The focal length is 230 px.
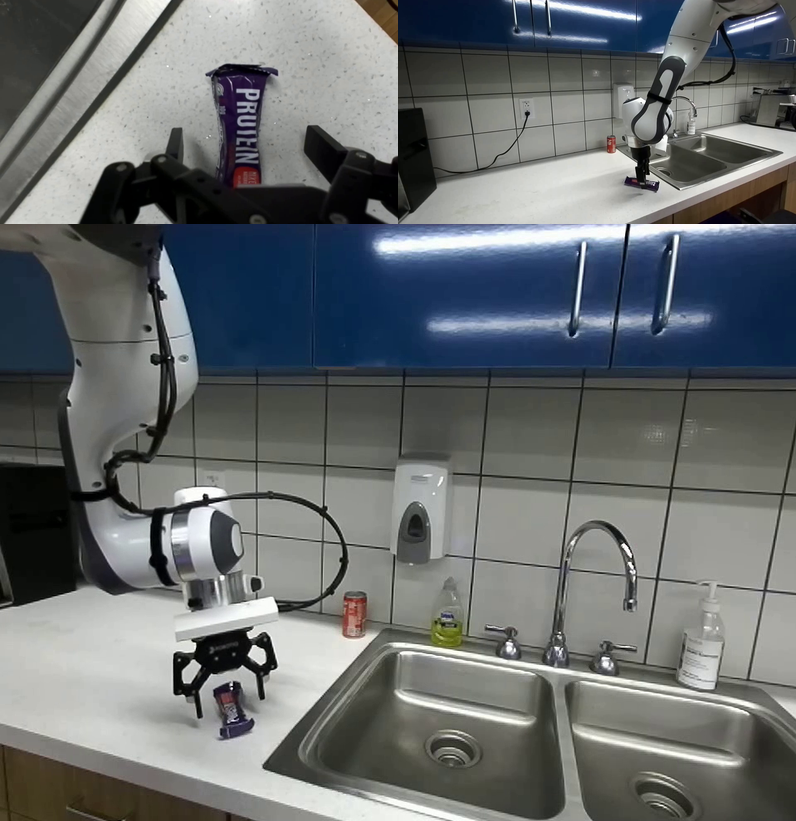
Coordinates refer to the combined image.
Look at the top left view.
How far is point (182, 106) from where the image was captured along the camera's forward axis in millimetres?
194

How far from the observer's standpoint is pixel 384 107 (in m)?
0.179

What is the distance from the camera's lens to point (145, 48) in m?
0.188

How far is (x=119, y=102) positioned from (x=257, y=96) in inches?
4.58

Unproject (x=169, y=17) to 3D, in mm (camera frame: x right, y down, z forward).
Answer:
(-23, -74, 180)

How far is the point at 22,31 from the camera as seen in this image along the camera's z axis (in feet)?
0.714

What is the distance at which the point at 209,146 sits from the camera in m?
0.199

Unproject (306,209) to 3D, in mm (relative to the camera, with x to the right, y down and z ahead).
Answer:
(40, 36, 85)

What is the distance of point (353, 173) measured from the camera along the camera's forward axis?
9.5 cm

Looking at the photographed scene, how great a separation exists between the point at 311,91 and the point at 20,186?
11.20 inches

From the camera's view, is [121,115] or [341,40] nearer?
[341,40]

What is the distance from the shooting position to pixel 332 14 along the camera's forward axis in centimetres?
16.8

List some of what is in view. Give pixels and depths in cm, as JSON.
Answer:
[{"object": "bar", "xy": [239, 115], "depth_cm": 17.5}]

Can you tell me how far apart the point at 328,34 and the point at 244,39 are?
0.062m

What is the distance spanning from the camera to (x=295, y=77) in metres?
0.180

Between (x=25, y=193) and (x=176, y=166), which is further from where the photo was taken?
(x=25, y=193)

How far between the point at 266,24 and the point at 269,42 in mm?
13

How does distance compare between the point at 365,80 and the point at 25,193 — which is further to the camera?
the point at 25,193
